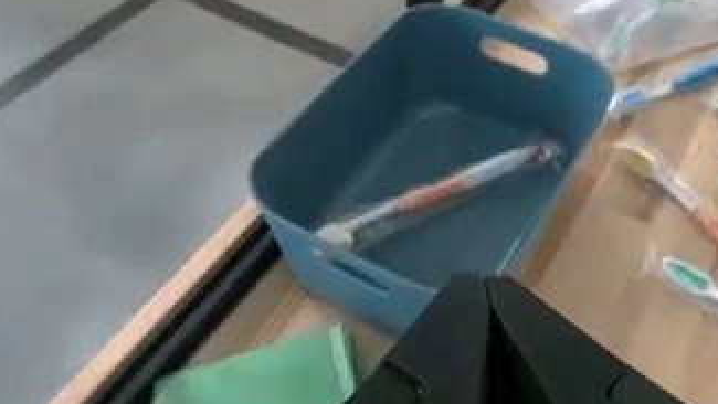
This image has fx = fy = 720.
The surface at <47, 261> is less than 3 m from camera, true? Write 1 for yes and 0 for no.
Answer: 1
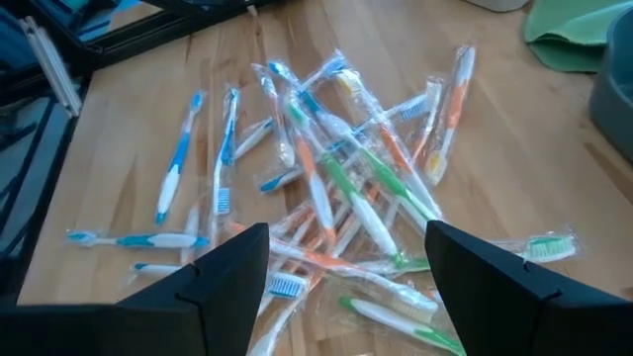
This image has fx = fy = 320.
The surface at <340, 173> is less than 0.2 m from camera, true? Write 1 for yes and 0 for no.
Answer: 0
